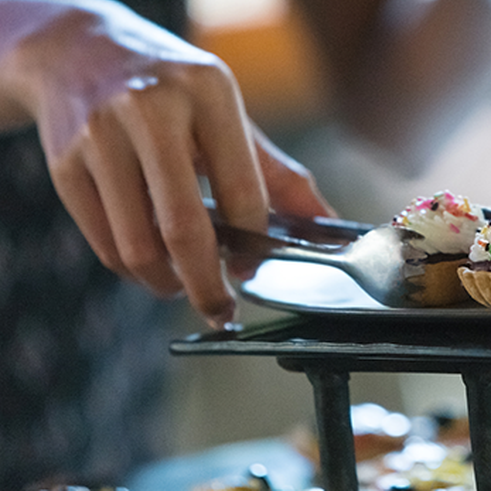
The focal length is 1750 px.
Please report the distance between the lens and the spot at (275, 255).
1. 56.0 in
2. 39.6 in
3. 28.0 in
3
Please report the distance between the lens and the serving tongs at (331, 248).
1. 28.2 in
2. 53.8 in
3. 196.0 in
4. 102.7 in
1
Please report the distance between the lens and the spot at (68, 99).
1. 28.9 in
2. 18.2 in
1
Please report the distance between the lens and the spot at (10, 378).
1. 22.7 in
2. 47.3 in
2
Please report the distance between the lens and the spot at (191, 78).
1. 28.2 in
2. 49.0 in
1
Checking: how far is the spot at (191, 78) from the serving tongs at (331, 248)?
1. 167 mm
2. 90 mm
2
